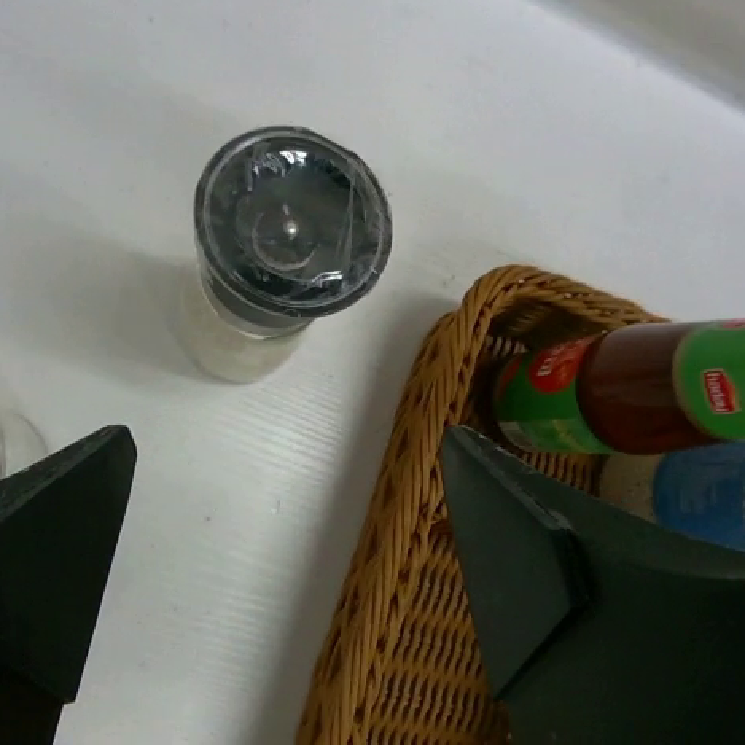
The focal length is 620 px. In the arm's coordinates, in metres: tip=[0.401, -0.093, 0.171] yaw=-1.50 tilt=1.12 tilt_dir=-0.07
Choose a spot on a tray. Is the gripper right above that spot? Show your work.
Tray: at (398, 677)
Going straight down, the gripper lands at: (204, 474)
Error right in the picture ≈ 0.094 m
Error up in the picture ≈ -0.096 m
Picture right, in the arm's axes = (cos(yaw), sin(yaw)) = (cos(-1.50), sin(-1.50)) = (0.071, -0.997)
Picture up, in the arm's axes = (-sin(yaw), cos(yaw)) = (0.997, 0.071)
Move = error right × picture right + error up × picture up = 0.094 × (0.071, -0.997) + (-0.096) × (0.997, 0.071) = (-0.089, -0.101) m
Target = tip + move = (0.401, -0.093) + (-0.089, -0.101) = (0.312, -0.194) m
Length of the move = √((-0.089)² + (-0.101)²) = 0.135 m
Lined up (within 0.02 m)? 0.135 ≥ 0.02, so no
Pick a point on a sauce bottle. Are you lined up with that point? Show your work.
Sauce bottle: at (650, 387)
Going straight down, the gripper lands at: (204, 474)
Error right in the picture ≈ 0.141 m
Error up in the picture ≈ 0.025 m
Picture right, in the arm's axes = (cos(yaw), sin(yaw)) = (cos(-1.50), sin(-1.50)) = (0.071, -0.997)
Picture up, in the arm's axes = (-sin(yaw), cos(yaw)) = (0.997, 0.071)
Move = error right × picture right + error up × picture up = 0.141 × (0.071, -0.997) + 0.025 × (0.997, 0.071) = (0.035, -0.139) m
Target = tip + move = (0.401, -0.093) + (0.035, -0.139) = (0.436, -0.232) m
Length of the move = √(0.035² + (-0.139)²) = 0.143 m
Lined up (within 0.02 m)? 0.143 ≥ 0.02, so no
